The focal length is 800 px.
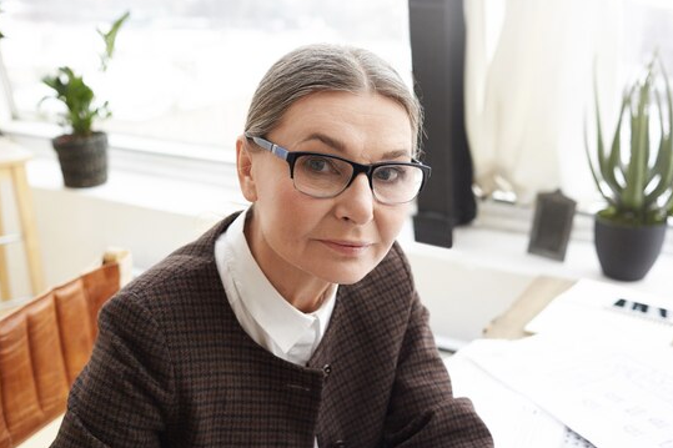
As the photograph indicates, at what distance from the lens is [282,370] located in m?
1.09

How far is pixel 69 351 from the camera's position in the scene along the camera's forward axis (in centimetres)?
143

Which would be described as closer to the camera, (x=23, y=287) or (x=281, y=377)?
(x=281, y=377)

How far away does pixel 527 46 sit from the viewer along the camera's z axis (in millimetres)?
2136

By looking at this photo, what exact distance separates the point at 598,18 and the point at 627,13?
0.11 meters

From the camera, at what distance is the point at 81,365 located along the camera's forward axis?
1.46 metres

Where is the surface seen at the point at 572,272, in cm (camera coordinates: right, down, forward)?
(63, 13, 215)

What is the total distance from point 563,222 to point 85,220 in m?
1.81

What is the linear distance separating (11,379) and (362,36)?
1686 mm

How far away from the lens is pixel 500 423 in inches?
50.6

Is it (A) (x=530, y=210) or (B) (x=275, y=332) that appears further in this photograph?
(A) (x=530, y=210)

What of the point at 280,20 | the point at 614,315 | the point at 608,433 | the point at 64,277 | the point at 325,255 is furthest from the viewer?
the point at 64,277

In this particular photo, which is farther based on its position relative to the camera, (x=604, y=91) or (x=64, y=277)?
(x=64, y=277)

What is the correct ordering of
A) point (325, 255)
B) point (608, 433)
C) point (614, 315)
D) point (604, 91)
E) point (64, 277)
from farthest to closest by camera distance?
point (64, 277), point (604, 91), point (614, 315), point (608, 433), point (325, 255)

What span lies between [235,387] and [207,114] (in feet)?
6.93

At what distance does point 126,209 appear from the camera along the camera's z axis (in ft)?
9.56

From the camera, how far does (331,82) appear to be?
0.99 meters

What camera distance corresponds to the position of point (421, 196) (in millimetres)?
2316

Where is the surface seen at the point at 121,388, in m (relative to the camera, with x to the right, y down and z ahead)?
(-0.26, 0.20, 0.97)

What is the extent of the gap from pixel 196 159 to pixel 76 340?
175 cm

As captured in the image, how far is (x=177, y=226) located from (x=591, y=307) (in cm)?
160

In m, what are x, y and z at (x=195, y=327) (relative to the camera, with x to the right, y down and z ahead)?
(-0.19, 0.14, 1.05)

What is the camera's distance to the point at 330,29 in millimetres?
2688
